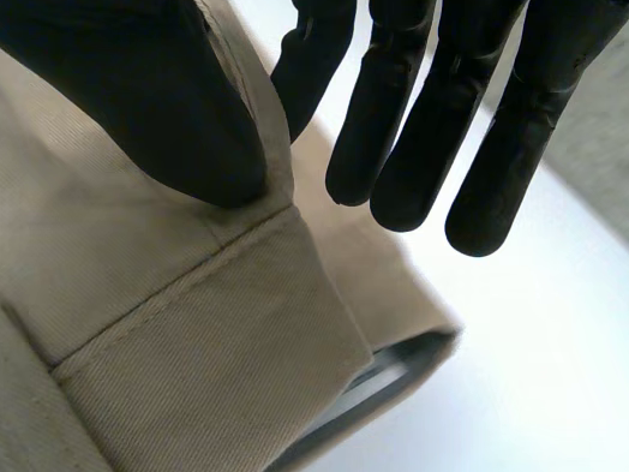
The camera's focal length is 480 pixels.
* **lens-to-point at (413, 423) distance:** 232 millimetres
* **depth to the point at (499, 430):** 255 millimetres
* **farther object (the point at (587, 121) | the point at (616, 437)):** The point at (587, 121)
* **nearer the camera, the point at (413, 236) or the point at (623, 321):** The point at (413, 236)
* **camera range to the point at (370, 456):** 210 millimetres
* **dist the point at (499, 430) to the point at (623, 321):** 243 millimetres
